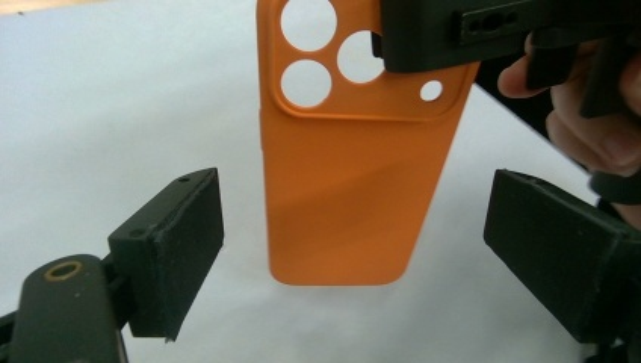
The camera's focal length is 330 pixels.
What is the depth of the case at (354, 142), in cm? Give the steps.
Real span ≈ 7.4 cm
Edge pixels: (262, 142), (451, 142)
Span in the image = 451 - 262 = 189 px
Depth = focal length * real span / span in the image = 330 * 7.4 / 189 = 12.9 cm
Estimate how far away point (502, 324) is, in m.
0.250
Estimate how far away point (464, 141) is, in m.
0.363
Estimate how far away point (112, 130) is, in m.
0.230
